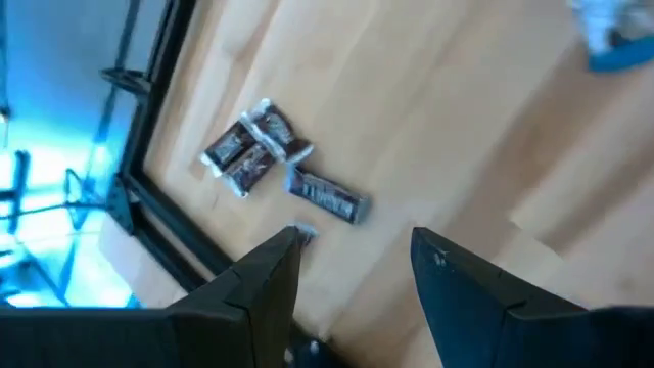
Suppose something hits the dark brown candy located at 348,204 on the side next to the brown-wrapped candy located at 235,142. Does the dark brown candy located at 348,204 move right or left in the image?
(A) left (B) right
B
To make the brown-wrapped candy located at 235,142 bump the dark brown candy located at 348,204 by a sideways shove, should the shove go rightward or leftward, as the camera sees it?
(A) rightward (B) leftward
A
